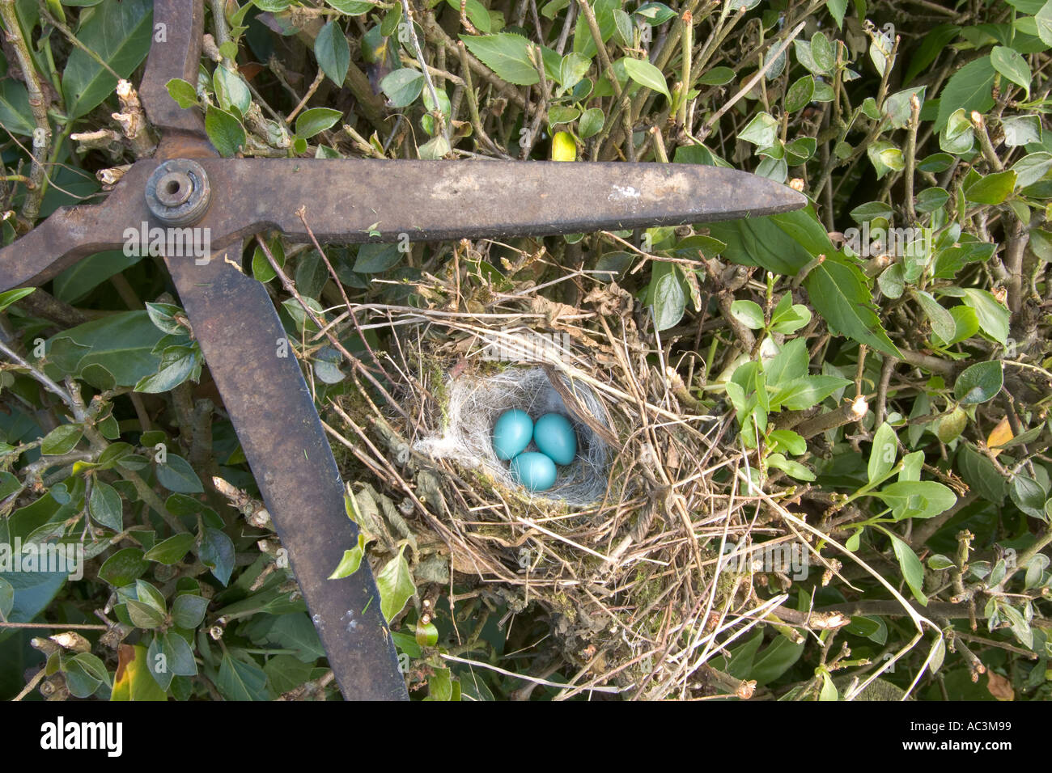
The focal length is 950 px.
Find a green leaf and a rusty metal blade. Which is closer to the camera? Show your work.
Green leaf: pixel (106, 348), depth ≈ 38.1 cm
Rusty metal blade: pixel (477, 196), depth ≈ 32.1 cm
Comparison: 32.1 < 38.1
Closer: rusty metal blade
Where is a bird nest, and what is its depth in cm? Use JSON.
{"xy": [599, 504], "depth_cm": 38.3}
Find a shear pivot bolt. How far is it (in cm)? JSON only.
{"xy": [178, 192], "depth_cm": 32.2}
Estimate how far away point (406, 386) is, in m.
0.38
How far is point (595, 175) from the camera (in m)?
0.32
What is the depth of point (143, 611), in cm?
35.9
